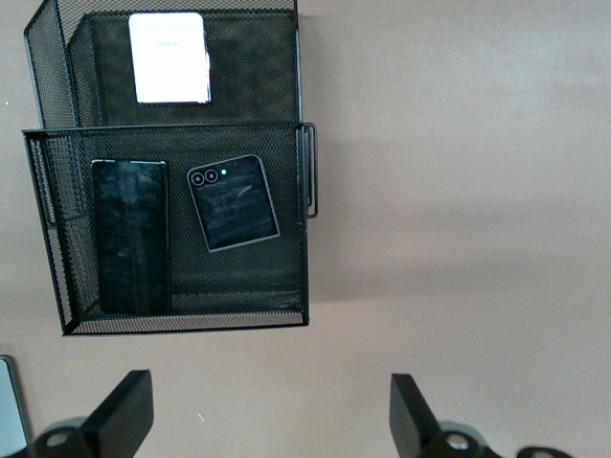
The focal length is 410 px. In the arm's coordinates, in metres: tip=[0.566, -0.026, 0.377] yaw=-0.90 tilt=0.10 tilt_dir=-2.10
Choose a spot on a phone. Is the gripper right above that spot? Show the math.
Phone: pixel (130, 189)
Going straight down, the gripper lands at: (280, 221)
Offset right in the image ~ -0.140 m
Offset up in the image ~ 0.058 m
Image right, in the arm's axes = (cos(yaw), sin(yaw)) = (cos(-0.90), sin(-0.90)) = (0.622, -0.783)
Image up, in the arm's axes = (-sin(yaw), cos(yaw)) = (0.783, 0.622)
Move = offset right * image right + offset up * image up = -0.140 * (0.622, -0.783) + 0.058 * (0.783, 0.622) = (-0.042, 0.146) m
New position = tip + move = (0.566, -0.026) + (-0.042, 0.146) = (0.524, 0.120) m
Distance to move = sqrt((-0.042)**2 + 0.146**2) = 0.152 m
Lined up (within 0.02 m)? 0.152 >= 0.02, so no
